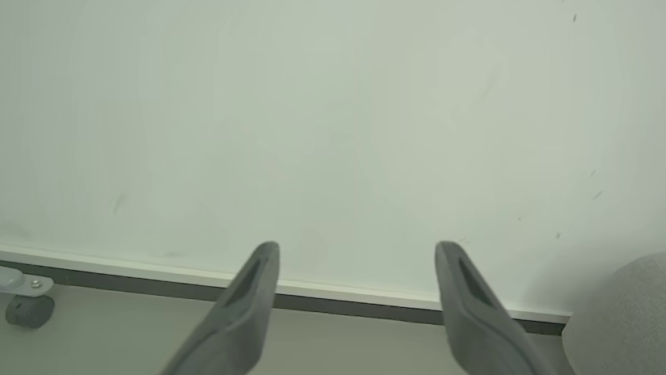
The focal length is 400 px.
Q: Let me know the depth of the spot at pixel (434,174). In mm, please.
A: 629 mm
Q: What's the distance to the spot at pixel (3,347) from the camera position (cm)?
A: 57.8 cm
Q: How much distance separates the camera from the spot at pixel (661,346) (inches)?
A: 18.2 in
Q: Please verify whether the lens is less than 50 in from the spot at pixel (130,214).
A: Yes
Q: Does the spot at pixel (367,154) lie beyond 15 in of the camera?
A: Yes
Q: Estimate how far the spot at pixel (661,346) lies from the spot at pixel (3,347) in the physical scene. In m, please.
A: 0.959 m
